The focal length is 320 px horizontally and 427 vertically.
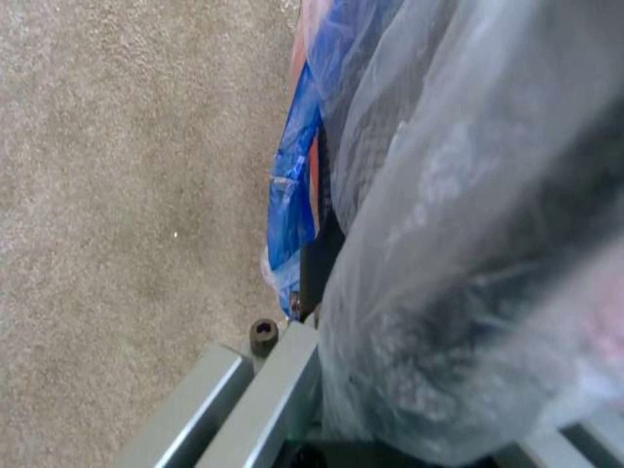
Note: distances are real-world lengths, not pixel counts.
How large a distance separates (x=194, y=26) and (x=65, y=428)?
305 millimetres

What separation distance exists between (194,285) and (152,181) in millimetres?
84

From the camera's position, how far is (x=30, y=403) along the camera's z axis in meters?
0.28

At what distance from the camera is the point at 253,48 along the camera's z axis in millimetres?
314

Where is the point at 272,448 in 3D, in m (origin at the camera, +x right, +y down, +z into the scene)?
(-0.008, 0.032, 0.063)

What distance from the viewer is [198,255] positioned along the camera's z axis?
310mm

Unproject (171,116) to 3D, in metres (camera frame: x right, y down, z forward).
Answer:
(-0.132, -0.083, 0.298)

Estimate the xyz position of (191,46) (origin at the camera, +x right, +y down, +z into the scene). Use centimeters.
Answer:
(-11.4, -13.4, 30.0)

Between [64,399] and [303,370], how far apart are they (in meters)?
0.32

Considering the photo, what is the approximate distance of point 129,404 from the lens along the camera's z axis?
0.981 ft

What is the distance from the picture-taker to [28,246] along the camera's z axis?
0.899 feet

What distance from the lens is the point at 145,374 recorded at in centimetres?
30.2

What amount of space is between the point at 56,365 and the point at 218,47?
0.27 metres

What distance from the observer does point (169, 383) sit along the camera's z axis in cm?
30.7

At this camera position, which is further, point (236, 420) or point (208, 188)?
point (208, 188)

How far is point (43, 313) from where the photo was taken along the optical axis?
27.9 cm

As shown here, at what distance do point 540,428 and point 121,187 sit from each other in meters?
0.32

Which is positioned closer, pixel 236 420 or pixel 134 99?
pixel 236 420

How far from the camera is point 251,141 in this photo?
12.50 inches

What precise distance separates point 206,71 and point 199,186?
0.275ft

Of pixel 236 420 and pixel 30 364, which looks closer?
pixel 236 420
